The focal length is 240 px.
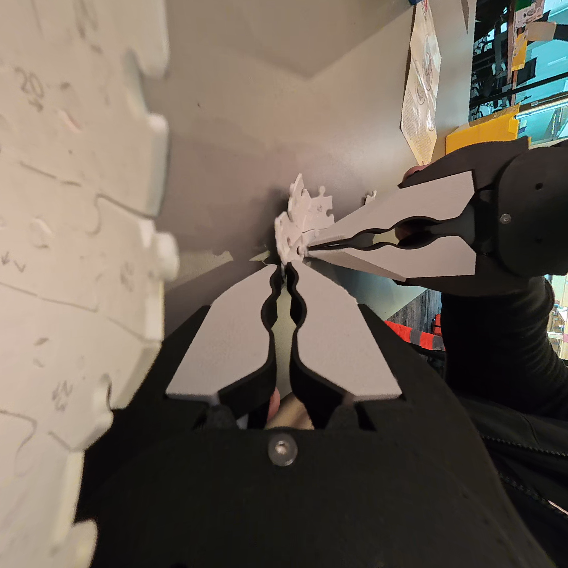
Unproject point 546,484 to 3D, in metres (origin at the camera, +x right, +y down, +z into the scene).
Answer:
(0.222, 0.169, 0.202)

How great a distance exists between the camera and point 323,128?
175 millimetres

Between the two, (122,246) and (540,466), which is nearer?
(122,246)

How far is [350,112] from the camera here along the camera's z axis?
20.1cm

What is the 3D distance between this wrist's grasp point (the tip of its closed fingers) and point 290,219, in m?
0.03

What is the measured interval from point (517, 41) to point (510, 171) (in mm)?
4099

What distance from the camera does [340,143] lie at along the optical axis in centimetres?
19.5

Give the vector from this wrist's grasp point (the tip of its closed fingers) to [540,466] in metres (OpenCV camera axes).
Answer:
(0.225, 0.170, 0.066)

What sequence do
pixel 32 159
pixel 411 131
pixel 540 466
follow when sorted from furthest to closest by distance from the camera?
pixel 411 131 > pixel 540 466 > pixel 32 159

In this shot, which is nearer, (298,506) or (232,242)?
(298,506)

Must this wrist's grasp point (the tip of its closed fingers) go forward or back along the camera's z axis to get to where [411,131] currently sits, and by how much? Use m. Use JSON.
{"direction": "forward", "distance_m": 0.179}

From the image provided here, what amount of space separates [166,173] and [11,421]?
3.58 inches

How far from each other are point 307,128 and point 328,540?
19.1 centimetres

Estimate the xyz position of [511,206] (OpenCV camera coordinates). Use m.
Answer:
(0.130, -0.045, 0.136)

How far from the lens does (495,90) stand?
129.54 inches

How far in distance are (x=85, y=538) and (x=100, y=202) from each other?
0.05 meters

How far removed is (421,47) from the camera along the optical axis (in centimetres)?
31.9

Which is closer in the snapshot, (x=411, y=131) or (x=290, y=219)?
(x=290, y=219)

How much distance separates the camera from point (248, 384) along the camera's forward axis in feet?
0.22

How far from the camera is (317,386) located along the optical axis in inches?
2.61

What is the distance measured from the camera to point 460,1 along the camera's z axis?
485 mm

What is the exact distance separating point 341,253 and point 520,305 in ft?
0.76

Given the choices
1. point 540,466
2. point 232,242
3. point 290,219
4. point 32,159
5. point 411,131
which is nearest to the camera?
point 32,159

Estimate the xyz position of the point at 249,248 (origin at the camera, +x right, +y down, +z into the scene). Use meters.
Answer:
(-0.019, -0.020, 0.133)

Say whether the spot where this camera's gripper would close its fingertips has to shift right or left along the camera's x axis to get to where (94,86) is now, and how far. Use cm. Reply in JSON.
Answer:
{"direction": "left", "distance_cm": 2.6}

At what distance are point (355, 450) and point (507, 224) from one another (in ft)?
0.53

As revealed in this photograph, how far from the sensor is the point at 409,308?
295.8 centimetres
